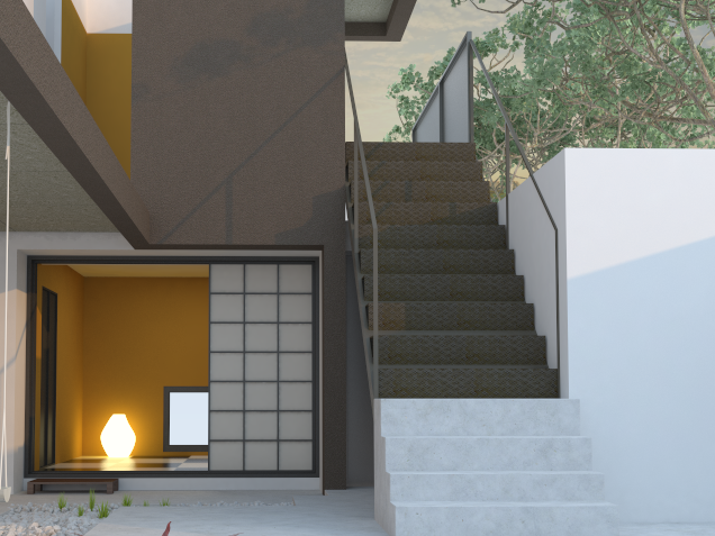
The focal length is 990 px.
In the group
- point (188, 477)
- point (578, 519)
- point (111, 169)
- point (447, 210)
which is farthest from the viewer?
point (188, 477)

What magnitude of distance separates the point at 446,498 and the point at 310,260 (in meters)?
3.83

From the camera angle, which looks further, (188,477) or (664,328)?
(188,477)

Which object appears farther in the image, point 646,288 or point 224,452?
point 224,452

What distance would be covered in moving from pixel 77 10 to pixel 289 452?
5674 millimetres

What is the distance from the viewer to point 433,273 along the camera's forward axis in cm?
719

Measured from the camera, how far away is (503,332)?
21.9 ft

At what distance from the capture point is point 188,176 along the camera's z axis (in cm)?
807

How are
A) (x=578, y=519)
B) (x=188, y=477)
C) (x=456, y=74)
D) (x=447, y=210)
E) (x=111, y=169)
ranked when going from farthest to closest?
1. (x=456, y=74)
2. (x=188, y=477)
3. (x=447, y=210)
4. (x=111, y=169)
5. (x=578, y=519)

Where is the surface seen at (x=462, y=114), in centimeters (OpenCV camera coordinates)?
(95, -140, 928)

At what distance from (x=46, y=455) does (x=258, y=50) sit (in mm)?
4287

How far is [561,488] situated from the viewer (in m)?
5.34

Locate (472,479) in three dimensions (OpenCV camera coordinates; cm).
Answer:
(62, 113, 530)

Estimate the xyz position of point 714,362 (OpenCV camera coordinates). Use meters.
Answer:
(2.13, 0.57, 6.08)

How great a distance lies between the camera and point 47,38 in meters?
11.6

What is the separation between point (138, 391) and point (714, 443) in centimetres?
696

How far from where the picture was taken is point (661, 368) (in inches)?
238

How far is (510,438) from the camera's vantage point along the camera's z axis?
18.2ft

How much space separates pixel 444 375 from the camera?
20.0 feet

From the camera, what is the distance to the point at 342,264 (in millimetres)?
8101

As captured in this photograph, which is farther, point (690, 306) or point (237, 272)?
point (237, 272)

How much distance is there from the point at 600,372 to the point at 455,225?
1.90 meters

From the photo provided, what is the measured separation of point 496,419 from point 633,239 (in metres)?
1.40
